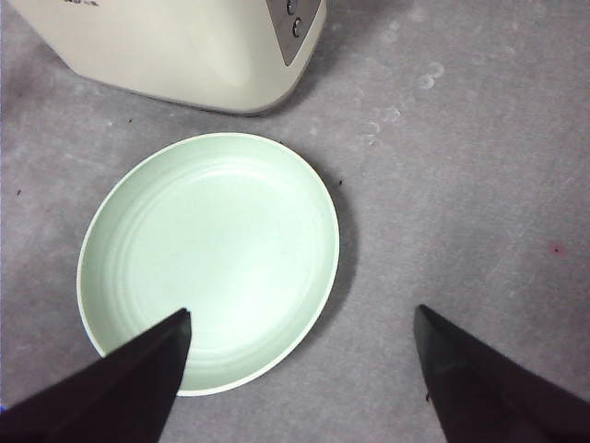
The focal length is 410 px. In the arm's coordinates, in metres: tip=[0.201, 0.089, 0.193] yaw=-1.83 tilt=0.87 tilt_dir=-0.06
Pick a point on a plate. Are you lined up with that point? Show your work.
Plate: at (218, 228)
Where the gripper would land if lowered straight down: (362, 385)
Gap right in the picture ≈ -0.108 m
Gap up in the picture ≈ 0.117 m
Picture right, in the arm's axes = (cos(yaw), sin(yaw)) = (cos(-1.83), sin(-1.83)) = (-0.256, -0.967)
Picture up, in the arm's axes = (-sin(yaw), cos(yaw)) = (0.967, -0.256)
Move = gap right × picture right + gap up × picture up = -0.108 × (-0.256, -0.967) + 0.117 × (0.967, -0.256) = (0.141, 0.074) m
Target = tip + move = (0.201, 0.089) + (0.141, 0.074) = (0.342, 0.163) m
Distance to move = √(0.141² + 0.074²) = 0.159 m
Lined up (within 0.02 m)? 0.159 ≥ 0.02, so no
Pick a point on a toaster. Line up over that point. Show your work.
Toaster: at (230, 55)
Where the gripper would land if lowered straight down: (362, 385)
Gap right in the picture ≈ -0.071 m
Gap up in the picture ≈ 0.210 m
Picture right, in the arm's axes = (cos(yaw), sin(yaw)) = (cos(-1.83), sin(-1.83)) = (-0.256, -0.967)
Picture up, in the arm's axes = (-sin(yaw), cos(yaw)) = (0.967, -0.256)
Move = gap right × picture right + gap up × picture up = -0.071 × (-0.256, -0.967) + 0.210 × (0.967, -0.256) = (0.221, 0.015) m
Target = tip + move = (0.201, 0.089) + (0.221, 0.015) = (0.422, 0.104) m
Distance to move = √(0.221² + 0.015²) = 0.222 m
Lined up to begin with (within 0.02 m)? 0.222 ≥ 0.02, so no
